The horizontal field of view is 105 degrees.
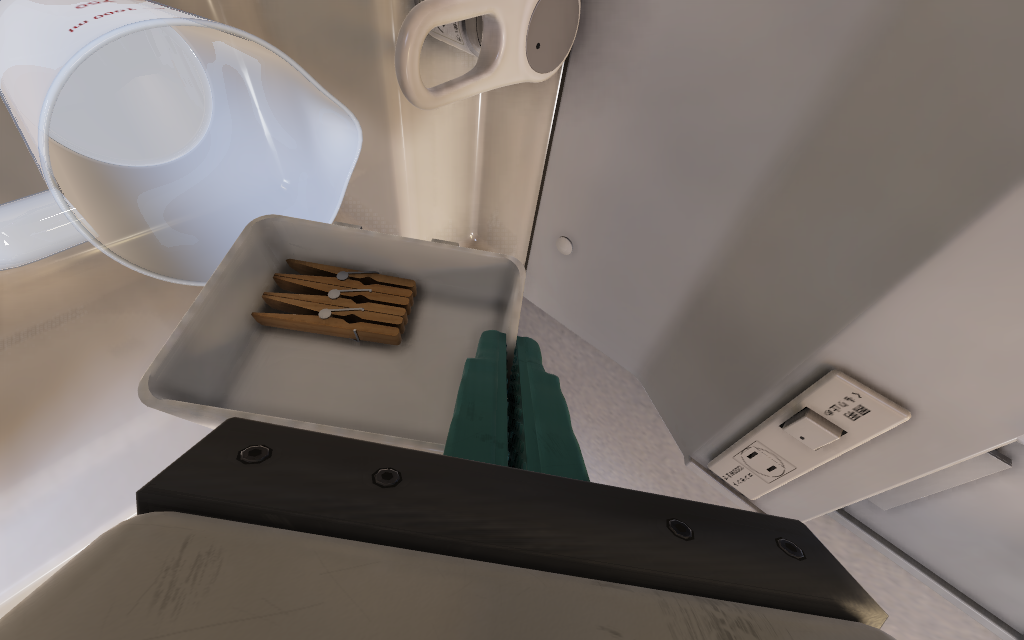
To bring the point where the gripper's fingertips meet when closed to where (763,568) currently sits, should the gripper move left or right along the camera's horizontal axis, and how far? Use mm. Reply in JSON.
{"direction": "right", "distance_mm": 44}

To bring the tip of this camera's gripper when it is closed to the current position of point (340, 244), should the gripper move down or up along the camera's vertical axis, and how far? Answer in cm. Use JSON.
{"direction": "up", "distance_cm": 5.6}

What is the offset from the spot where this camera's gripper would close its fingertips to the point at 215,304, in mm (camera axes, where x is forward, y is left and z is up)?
(-13, 126, 24)

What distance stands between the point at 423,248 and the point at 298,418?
98 millimetres

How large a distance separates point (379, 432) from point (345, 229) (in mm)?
99

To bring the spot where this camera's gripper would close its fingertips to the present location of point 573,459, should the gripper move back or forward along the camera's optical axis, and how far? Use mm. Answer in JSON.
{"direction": "back", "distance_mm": 86}

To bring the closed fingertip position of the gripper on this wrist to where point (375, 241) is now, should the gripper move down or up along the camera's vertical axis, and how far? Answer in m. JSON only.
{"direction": "up", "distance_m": 0.056}

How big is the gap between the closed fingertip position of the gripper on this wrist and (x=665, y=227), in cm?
15.2

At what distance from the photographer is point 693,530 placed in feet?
0.225

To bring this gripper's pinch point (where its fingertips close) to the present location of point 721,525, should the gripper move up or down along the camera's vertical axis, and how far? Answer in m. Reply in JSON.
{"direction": "down", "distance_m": 0.020}

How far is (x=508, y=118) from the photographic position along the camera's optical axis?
0.295 m

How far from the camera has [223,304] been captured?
0.580 ft

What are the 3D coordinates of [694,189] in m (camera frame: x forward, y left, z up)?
(0.237, -0.109, 0.078)

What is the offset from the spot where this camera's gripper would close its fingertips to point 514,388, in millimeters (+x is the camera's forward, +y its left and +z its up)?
(-44, -4, -7)

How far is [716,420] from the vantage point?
273 millimetres

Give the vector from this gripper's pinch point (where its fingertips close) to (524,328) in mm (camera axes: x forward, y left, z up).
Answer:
(297, -18, 7)

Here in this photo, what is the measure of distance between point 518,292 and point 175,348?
0.140 m

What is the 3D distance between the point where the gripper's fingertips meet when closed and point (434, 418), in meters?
0.045

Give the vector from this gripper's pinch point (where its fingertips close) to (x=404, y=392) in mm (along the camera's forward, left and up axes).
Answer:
(8, 49, -18)

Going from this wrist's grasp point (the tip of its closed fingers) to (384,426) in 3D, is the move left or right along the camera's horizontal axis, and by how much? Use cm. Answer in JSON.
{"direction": "left", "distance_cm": 5.6}
